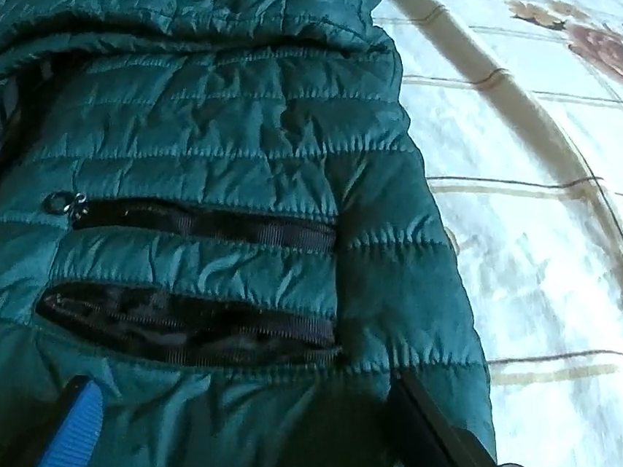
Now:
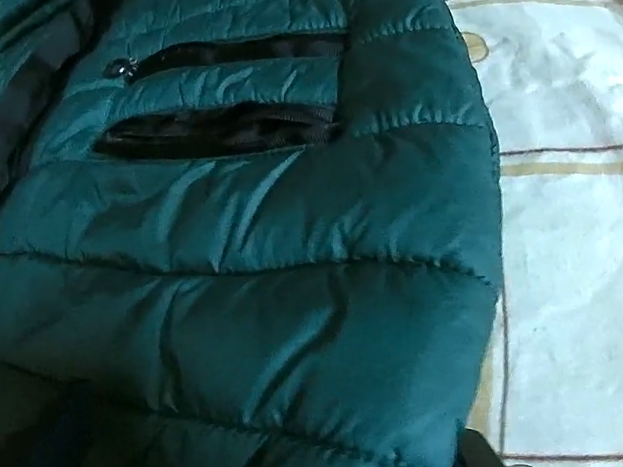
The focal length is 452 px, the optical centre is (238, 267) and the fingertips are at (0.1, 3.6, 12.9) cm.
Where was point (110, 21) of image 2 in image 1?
[41, 124]
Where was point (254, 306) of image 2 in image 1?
out of view
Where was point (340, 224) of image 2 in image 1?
out of view
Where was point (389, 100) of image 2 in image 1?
[398, 331]
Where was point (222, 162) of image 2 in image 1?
[219, 379]
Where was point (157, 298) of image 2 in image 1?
out of view
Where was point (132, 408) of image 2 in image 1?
out of view
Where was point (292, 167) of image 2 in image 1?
[310, 408]
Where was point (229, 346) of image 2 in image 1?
out of view
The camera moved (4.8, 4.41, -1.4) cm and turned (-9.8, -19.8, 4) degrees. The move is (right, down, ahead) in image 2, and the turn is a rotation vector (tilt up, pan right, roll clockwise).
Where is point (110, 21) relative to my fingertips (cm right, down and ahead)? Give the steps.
Same point in image 1: (41, 124)
Lens distortion: large, but it has little effect on this depth
Corrected for the turn = (41, 124) rotated by (9.8, 19.8, -4) degrees = (190, 59)
Parallax in x = 190 − 110 = 80 px
Pixels from centre = 190 − 238 = -48 px
Depth = (focal length × move right − pixels from centre × move ahead) / parallax = (452 × 4.8 − (-48) × (-1.4)) / 80 = (2169.6 − 67.2) / 80 = 2102.4 / 80 = 26.3 cm
Right of the camera ≈ -8.6 cm
Down from the camera ≈ -16.6 cm
From the fingertips = (right, down, depth) − fingertips = (-8.6, -16.6, 26.3) − (0.1, 3.6, 12.9) = (-8.7, -20.2, 13.4) cm
Between the fingers? no
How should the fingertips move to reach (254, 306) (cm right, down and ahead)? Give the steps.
Same point in image 1: out of view, so can't triangulate
Depth ≈ 11.4 cm
Right of the camera = (x − centre x) × depth / focal length = (254 − 238) × 11.4 / 452 = 0.4 cm
Down from the camera = (y − centre y) × depth / focal length = (306 − 267) × 11.4 / 452 = 1.0 cm
From the fingertips = (right, down, depth) − fingertips = (0.4, 1.0, 11.4) − (0.1, 3.6, 12.9) = (0.3, -2.6, -1.5) cm
Between the fingers? no
